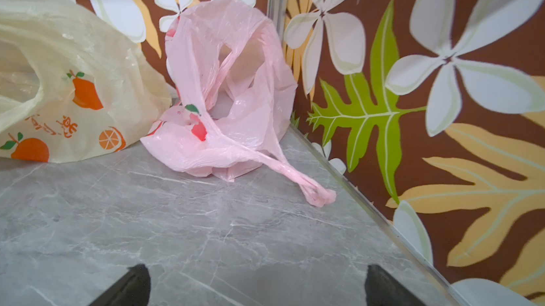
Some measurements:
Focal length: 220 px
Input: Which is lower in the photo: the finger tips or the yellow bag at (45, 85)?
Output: the finger tips
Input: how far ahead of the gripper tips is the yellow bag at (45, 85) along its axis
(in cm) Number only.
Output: 15.5
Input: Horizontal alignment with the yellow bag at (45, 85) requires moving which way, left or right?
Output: left
